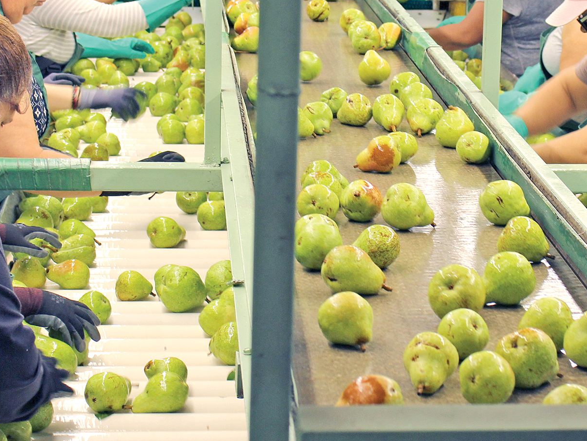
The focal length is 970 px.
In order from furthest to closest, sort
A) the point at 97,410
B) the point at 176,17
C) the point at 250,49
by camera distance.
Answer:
the point at 176,17
the point at 250,49
the point at 97,410

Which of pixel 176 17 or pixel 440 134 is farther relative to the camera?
pixel 176 17

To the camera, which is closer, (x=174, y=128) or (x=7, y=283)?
(x=7, y=283)

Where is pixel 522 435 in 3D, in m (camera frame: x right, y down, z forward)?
(0.23, 0.22, 0.99)

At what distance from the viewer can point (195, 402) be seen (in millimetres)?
2381

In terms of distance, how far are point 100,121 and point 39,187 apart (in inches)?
49.5

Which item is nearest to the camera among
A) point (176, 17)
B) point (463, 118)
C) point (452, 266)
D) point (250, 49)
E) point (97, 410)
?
point (452, 266)

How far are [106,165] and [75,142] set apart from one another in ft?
3.54

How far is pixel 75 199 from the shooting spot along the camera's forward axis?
3417 mm

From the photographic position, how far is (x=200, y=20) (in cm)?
662

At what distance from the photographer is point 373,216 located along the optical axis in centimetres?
245

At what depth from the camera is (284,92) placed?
103 cm

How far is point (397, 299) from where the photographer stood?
2.07 metres

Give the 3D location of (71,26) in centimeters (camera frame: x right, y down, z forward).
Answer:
(-103, -90, 451)

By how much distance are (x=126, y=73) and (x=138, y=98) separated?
2.96 feet

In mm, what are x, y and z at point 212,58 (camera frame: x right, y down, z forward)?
(-251, -499, 2989)

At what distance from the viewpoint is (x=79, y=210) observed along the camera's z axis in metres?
3.39

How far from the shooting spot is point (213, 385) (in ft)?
8.02

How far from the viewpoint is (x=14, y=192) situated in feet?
11.6

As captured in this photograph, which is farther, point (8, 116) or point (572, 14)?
point (572, 14)

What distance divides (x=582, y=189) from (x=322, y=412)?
200 cm

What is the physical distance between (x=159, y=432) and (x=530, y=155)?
116 cm

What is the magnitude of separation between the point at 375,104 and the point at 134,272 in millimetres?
951
